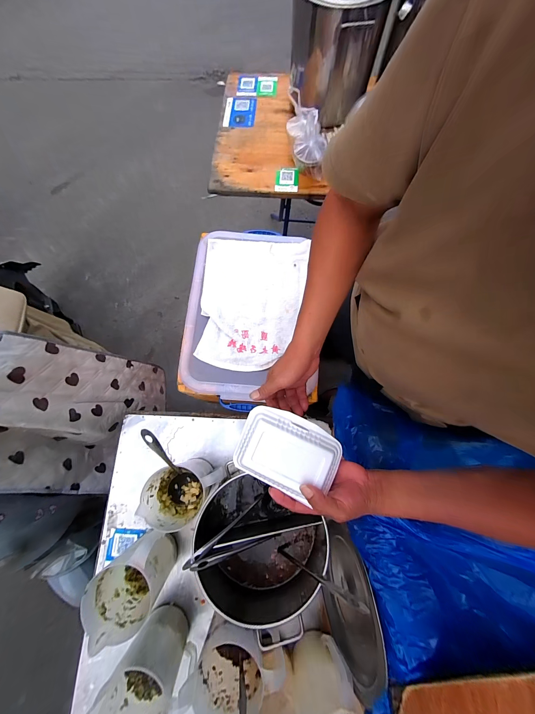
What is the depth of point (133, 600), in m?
0.525
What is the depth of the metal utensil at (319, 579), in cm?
57.8
